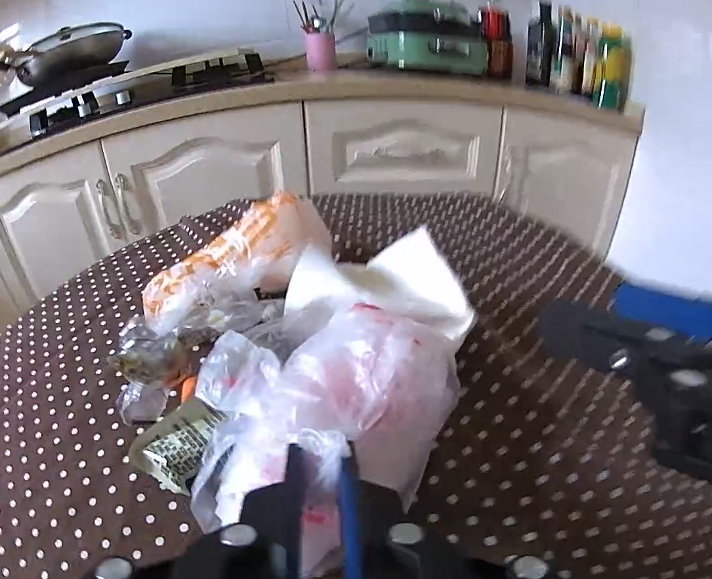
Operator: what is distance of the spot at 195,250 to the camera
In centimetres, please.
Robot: approximately 31.0 cm
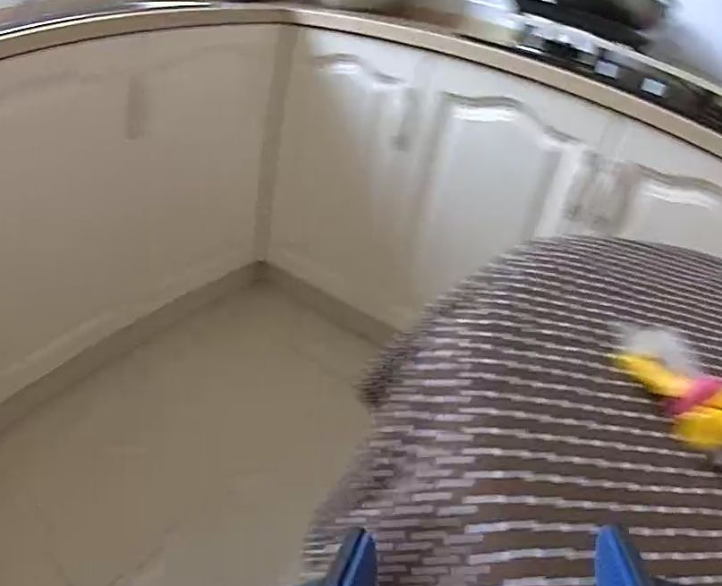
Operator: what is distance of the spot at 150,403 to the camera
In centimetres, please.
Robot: approximately 116.2 cm
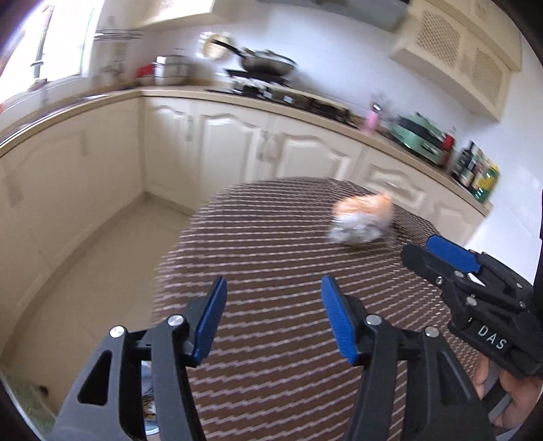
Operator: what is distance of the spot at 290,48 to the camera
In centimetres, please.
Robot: approximately 98.4 cm
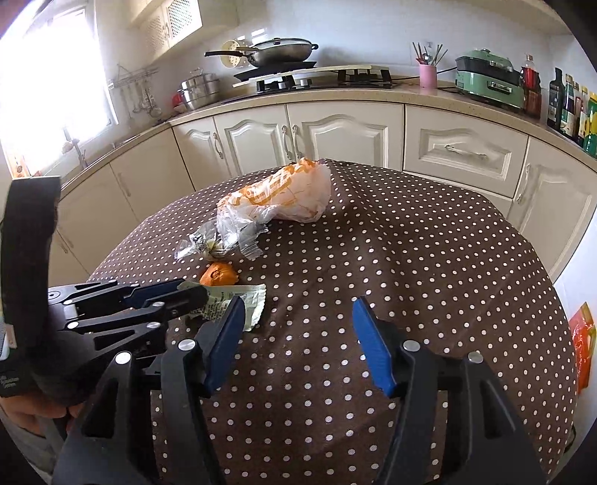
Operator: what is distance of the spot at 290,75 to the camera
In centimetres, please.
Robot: approximately 76.4 cm
